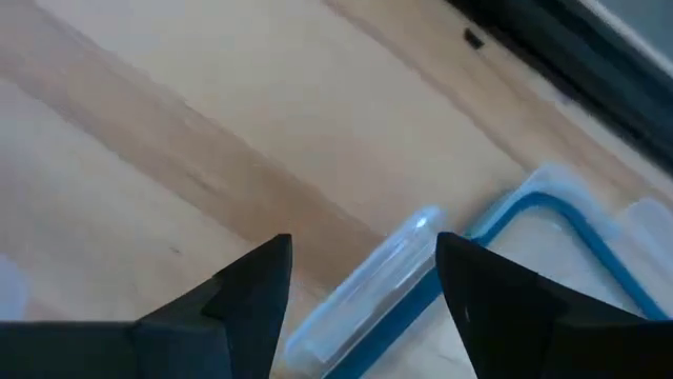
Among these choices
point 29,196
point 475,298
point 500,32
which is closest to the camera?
point 475,298

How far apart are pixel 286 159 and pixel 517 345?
0.094m

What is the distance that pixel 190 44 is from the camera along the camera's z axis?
0.128 metres

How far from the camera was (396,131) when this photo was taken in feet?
0.450

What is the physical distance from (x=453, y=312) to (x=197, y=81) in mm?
117

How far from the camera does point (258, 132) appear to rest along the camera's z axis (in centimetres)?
13.0

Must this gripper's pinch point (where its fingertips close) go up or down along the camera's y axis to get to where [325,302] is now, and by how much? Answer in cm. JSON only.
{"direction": "down", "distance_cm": 2.4}

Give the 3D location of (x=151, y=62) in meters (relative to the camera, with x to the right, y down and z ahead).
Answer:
(-0.067, -0.048, 0.126)

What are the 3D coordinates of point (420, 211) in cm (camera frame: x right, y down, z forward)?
(3.5, 0.8, 13.8)

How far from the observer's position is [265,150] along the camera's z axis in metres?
0.130

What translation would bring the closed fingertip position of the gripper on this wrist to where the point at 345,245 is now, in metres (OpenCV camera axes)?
(-0.006, 0.003, 0.024)

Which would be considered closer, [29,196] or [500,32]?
[29,196]

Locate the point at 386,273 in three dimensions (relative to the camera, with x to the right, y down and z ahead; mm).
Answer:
(21, 32, 135)

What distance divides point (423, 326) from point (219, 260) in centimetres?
8.4

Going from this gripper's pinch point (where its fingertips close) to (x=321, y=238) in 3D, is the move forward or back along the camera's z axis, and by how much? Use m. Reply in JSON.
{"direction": "forward", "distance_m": 0.023}

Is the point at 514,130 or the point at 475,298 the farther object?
the point at 514,130

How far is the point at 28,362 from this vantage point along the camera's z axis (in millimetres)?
36

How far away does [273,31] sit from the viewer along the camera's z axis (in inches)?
5.19

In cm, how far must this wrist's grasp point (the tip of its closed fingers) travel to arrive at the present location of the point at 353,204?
2.8

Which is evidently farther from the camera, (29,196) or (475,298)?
(29,196)

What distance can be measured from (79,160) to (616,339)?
15.3 centimetres

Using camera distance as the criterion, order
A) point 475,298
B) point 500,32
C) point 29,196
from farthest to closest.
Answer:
1. point 500,32
2. point 29,196
3. point 475,298

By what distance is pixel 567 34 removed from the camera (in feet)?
0.474

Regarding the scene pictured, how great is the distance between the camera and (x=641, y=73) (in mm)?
148

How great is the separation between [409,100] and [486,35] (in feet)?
0.147

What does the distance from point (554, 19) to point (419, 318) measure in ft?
0.451

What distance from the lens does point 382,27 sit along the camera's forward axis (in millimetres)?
138
